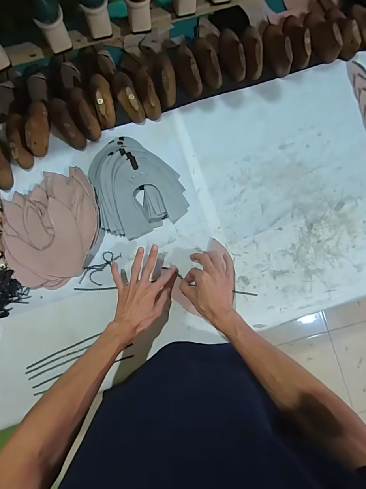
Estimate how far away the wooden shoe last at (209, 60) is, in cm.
66.4
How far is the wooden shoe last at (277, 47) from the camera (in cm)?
66.8
